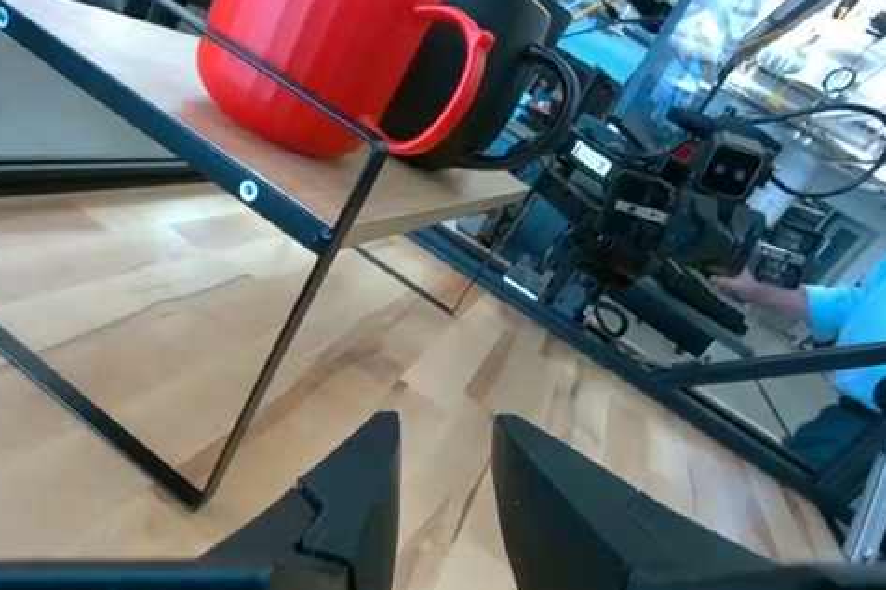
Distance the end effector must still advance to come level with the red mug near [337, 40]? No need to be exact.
About 18 cm along the axis.

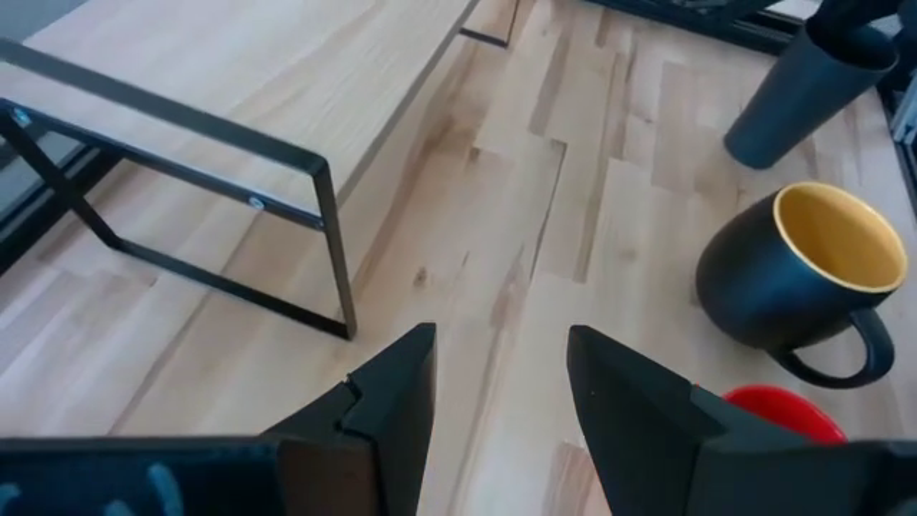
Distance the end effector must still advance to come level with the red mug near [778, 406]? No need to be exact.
About 12 cm along the axis.

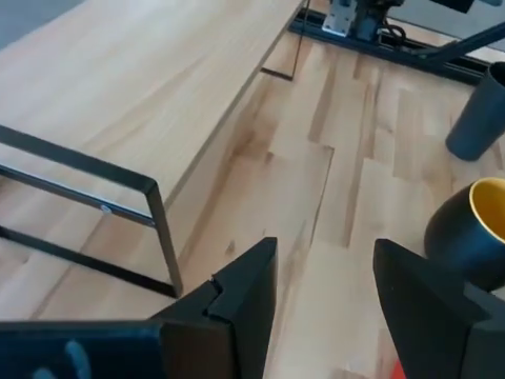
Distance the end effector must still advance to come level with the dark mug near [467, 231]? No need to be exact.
About 20 cm along the axis.

